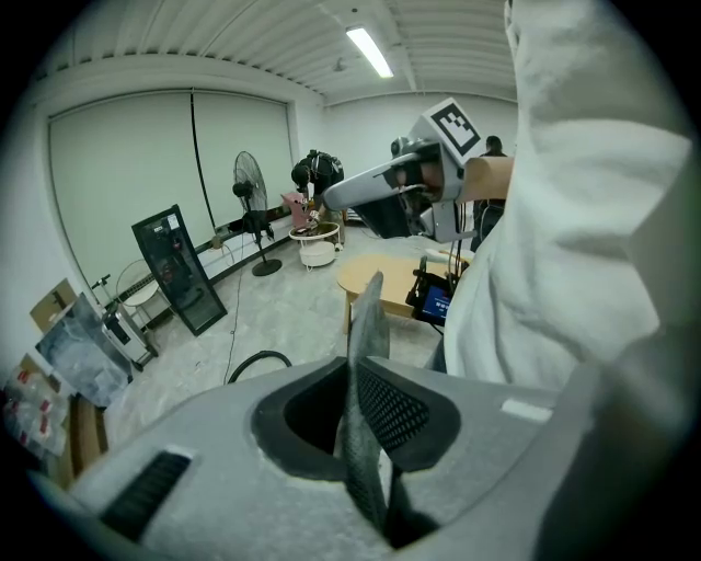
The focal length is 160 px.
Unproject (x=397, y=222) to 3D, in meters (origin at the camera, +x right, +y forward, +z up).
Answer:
(0.064, 0.219, 0.073)

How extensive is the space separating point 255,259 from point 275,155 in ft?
6.451

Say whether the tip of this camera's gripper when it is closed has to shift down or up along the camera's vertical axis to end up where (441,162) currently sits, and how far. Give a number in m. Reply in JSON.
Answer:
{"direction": "up", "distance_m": 0.166}

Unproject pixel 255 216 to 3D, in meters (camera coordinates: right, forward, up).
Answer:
(-1.342, 2.081, 0.838)

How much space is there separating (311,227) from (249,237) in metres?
1.136

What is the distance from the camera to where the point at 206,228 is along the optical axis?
1.851 meters

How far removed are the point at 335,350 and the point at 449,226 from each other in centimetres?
112.0

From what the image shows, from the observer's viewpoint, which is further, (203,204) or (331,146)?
(331,146)

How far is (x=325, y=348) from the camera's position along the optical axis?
1119 mm

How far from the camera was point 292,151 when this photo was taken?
2.776m

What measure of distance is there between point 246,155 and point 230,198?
91.4 cm

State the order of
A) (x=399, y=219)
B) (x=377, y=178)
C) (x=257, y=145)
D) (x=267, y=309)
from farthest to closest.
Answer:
(x=257, y=145)
(x=267, y=309)
(x=399, y=219)
(x=377, y=178)

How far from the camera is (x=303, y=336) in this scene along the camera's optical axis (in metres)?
1.212

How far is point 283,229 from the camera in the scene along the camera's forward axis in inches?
112.60

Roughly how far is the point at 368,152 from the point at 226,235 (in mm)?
3246

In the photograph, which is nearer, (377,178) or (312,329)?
(377,178)

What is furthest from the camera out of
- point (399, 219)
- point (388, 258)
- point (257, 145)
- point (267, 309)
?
point (257, 145)

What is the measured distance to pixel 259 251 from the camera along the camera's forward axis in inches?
98.12

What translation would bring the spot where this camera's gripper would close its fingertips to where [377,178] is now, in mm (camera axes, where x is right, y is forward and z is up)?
(18, 39, 150)

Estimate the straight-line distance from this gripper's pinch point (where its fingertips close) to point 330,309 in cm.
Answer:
138.3

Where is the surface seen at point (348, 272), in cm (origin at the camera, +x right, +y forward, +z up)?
(-1.2, 107.9, 2.2)

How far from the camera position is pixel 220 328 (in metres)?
1.272

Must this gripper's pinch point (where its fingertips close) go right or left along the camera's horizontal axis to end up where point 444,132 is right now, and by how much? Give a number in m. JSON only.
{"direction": "right", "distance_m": 0.086}

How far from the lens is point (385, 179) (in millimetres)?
149

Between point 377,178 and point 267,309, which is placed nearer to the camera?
point 377,178

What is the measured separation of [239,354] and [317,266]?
1.353 meters

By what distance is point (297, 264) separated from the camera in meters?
2.220
